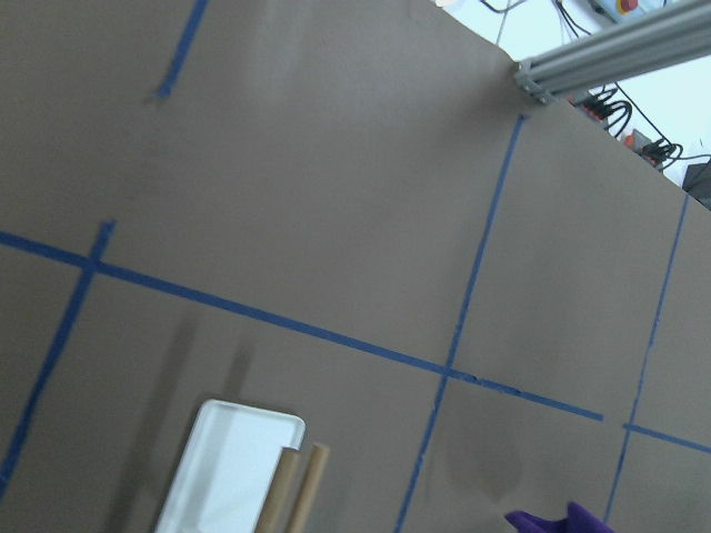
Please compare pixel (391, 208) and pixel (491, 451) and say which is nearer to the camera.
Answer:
Pixel (391, 208).
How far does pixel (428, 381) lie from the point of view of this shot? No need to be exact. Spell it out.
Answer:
Sixty-one centimetres.
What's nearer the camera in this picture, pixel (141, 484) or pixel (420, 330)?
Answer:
Pixel (141, 484).
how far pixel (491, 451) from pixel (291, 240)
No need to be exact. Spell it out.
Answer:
Thirty-eight centimetres.
